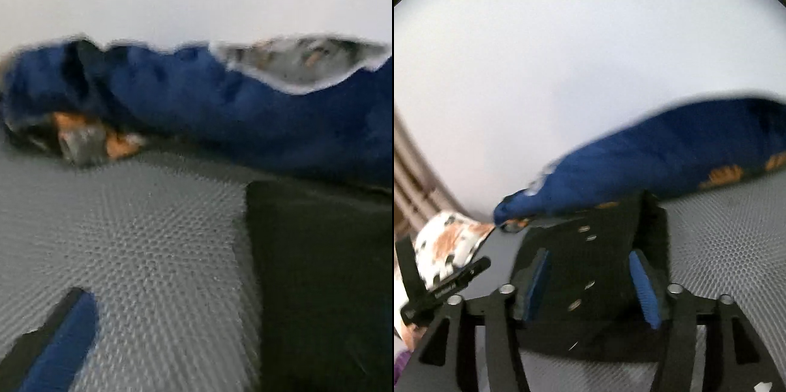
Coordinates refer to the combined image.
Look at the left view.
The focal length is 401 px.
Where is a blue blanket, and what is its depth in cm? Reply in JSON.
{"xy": [372, 122], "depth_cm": 25.4}
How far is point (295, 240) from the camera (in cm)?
22.9
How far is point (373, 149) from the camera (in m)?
0.26
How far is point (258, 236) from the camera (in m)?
0.24
